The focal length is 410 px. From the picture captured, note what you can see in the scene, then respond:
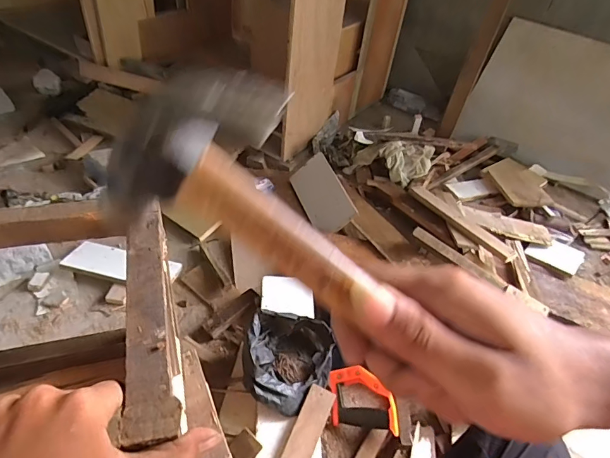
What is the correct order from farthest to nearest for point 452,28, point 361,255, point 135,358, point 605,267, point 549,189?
point 452,28 → point 549,189 → point 605,267 → point 361,255 → point 135,358

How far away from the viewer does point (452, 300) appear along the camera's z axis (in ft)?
0.586

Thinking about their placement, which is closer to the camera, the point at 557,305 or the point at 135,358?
the point at 135,358

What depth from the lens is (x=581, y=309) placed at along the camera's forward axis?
1052mm

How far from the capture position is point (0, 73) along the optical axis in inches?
65.06

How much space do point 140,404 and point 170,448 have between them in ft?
0.103

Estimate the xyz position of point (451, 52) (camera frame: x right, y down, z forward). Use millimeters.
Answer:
(636, -770, 1786)

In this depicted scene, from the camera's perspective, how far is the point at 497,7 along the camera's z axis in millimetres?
1218

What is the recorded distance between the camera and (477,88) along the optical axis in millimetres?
1844

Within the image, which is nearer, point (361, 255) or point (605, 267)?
point (361, 255)

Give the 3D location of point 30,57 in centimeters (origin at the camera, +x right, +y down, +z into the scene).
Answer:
(-122.9, -76.6, 183.8)

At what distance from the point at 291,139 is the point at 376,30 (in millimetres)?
536

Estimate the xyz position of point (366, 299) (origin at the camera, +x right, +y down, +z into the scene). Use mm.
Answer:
(26, 30, 172)

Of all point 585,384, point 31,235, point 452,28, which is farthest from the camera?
point 452,28

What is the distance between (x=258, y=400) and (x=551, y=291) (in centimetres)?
81.0

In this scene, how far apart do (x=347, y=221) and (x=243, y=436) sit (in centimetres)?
61.0

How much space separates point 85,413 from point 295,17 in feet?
3.603

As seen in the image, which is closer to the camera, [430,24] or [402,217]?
[402,217]

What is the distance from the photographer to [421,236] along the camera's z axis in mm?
1035

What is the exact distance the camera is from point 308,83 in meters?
1.266

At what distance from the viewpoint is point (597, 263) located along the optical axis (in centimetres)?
121.5

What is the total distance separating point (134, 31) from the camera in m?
1.680

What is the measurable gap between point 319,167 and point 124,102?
829mm
